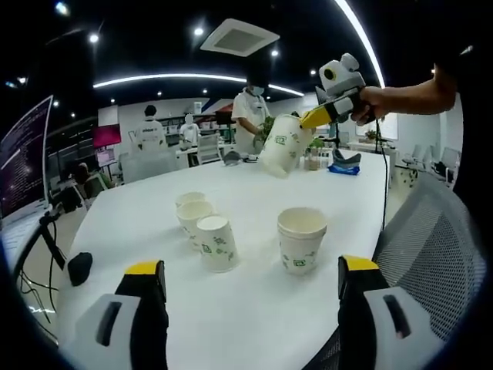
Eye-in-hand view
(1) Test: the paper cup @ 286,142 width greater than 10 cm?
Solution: no
